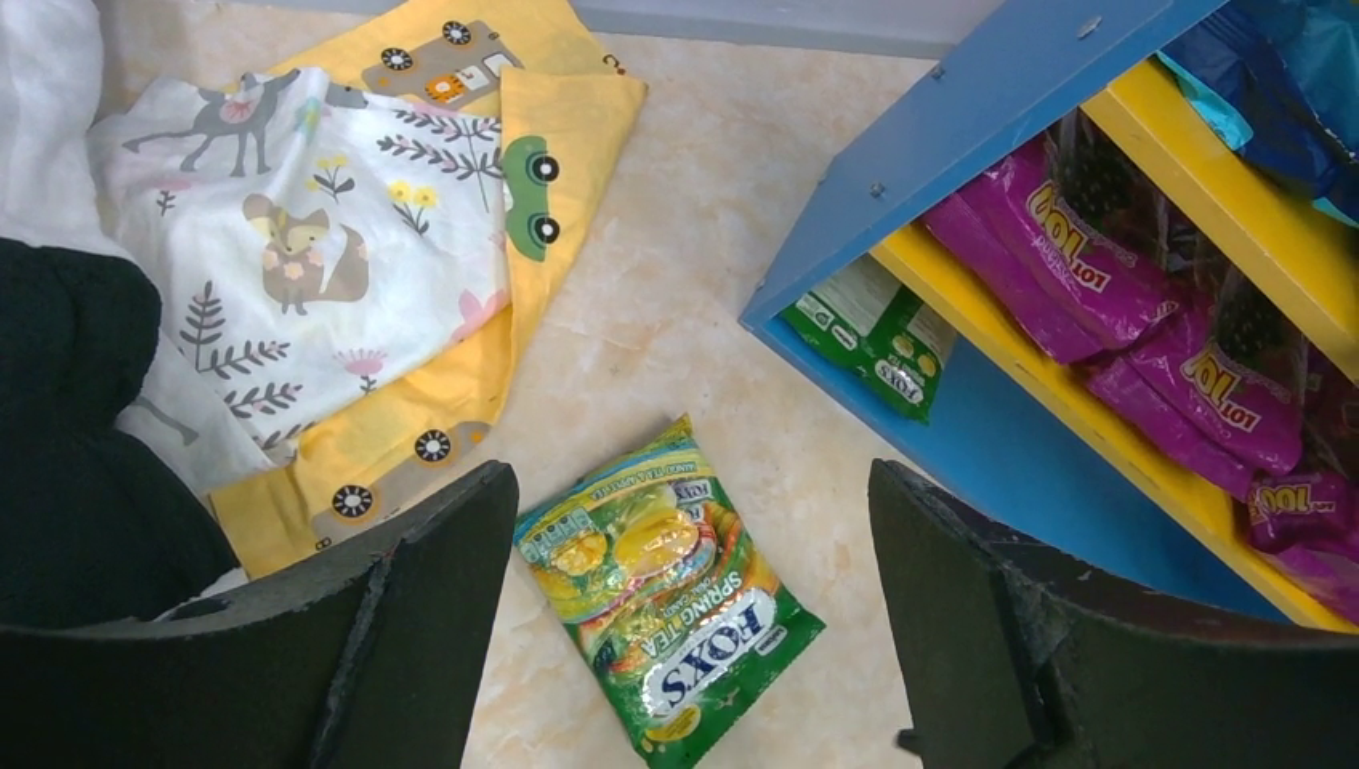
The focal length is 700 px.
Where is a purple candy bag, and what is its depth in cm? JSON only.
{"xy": [1063, 340], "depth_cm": 38.8}
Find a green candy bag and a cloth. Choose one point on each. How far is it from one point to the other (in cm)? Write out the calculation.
Green candy bag: pixel (686, 624), depth ≈ 39.5 cm
Cloth: pixel (303, 212), depth ≈ 36.0 cm
Gap in the image plane ≈ 30.3 cm
Depth gap = 39.5 − 36.0 = 3.5 cm
Straight-line distance = √(gap in the image plane² + depth gap²) = √(30.3² + 3.5²) = 30.5 cm
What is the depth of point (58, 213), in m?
0.265
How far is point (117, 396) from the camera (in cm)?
26.1
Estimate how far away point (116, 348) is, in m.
0.257
